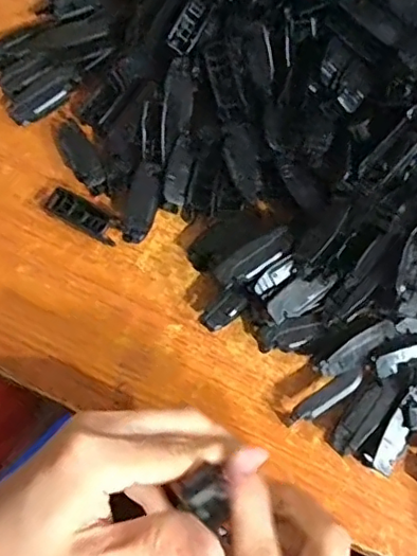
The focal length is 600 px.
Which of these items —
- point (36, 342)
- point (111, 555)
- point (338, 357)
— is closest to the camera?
point (111, 555)

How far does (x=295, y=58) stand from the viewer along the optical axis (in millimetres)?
350

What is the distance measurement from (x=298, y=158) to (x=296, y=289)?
0.078 metres

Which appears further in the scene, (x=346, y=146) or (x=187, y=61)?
(x=187, y=61)

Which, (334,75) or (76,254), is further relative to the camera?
(76,254)

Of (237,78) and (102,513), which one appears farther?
(237,78)

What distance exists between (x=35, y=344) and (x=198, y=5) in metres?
0.229

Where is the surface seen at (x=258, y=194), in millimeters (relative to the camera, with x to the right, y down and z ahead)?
(30, -49, 350)

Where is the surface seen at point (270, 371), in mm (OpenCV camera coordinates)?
(36, 53, 343)

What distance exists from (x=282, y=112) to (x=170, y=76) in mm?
75

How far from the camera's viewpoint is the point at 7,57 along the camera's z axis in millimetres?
396

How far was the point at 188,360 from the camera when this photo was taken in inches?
13.64

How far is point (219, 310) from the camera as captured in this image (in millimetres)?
341

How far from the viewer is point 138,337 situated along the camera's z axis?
1.150ft

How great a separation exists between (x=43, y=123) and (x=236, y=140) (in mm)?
127

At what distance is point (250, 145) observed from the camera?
14.03 inches

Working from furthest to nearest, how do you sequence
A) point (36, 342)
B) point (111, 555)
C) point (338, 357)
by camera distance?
point (36, 342) > point (338, 357) > point (111, 555)

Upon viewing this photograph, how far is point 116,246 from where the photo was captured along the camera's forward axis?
1.201 feet

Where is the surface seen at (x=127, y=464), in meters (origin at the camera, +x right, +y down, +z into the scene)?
(-0.031, 0.072, 0.238)

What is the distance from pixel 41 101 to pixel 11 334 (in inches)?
5.79

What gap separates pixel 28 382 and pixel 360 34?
0.894 feet

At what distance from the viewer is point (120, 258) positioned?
365 mm

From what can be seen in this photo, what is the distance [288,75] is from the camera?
35.2 centimetres
